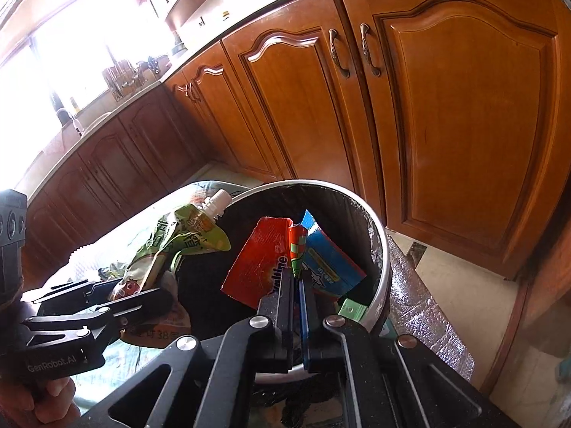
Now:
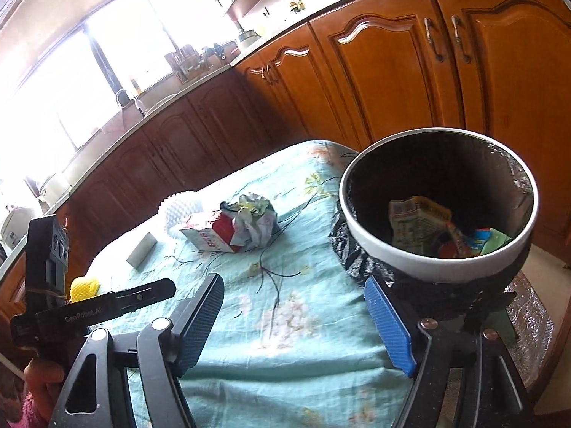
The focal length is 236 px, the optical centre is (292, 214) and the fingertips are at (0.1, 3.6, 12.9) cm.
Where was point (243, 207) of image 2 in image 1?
[112, 275]
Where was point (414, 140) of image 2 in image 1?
[269, 196]
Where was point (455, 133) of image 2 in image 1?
[315, 186]
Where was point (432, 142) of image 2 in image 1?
[290, 196]
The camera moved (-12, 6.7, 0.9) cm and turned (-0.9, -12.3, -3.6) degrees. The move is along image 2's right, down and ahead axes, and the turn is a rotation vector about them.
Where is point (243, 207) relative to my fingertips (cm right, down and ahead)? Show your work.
In image 1: (112, 275)
Lens distortion: too large to triangulate
Depth by eye ≈ 24.6 cm
Right of the camera = (x − centre x) × depth ÷ focal length = (243 − 292) × 24.6 ÷ 236 = -5.1 cm
Down from the camera = (y − centre y) × depth ÷ focal length = (207 − 214) × 24.6 ÷ 236 = -0.7 cm
Offset = (right, down, depth) − fingertips = (-5.1, -0.7, 24.6) − (0.1, 3.6, 12.9) = (-5.2, -4.3, 11.7) cm
Between the fingers? no
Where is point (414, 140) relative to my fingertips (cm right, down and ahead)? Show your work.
In image 1: (269, 196)
Lens distortion: too large to triangulate
Depth by eye ≈ 25.2 cm
Right of the camera ≈ 15.1 cm
Down from the camera ≈ -9.1 cm
Offset = (right, down, depth) − fingertips = (15.1, -9.1, 25.2) − (0.1, 3.6, 12.9) = (15.0, -12.7, 12.3) cm
Between the fingers? no
